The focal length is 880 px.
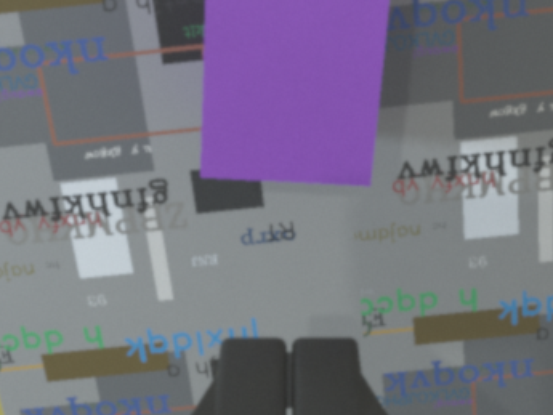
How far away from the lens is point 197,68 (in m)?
0.182

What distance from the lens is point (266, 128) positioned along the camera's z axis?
5.91 inches

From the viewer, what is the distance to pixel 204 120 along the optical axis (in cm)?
14.9

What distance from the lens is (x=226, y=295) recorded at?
0.203m

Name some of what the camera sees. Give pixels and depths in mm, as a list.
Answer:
- block [294, 32]: 143 mm
- book [104, 85]: 183 mm

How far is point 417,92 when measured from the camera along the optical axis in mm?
184
